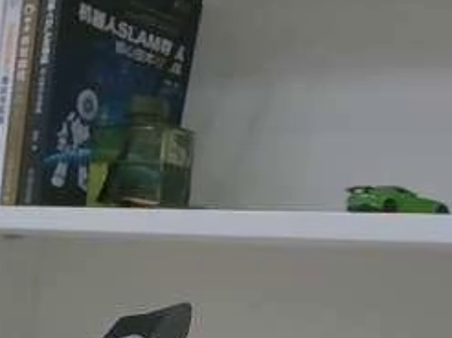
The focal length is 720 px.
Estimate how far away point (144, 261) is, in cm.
79.1
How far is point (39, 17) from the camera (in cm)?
66.1
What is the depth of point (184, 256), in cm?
77.4
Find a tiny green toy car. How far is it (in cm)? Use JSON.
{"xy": [364, 197], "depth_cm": 51.0}
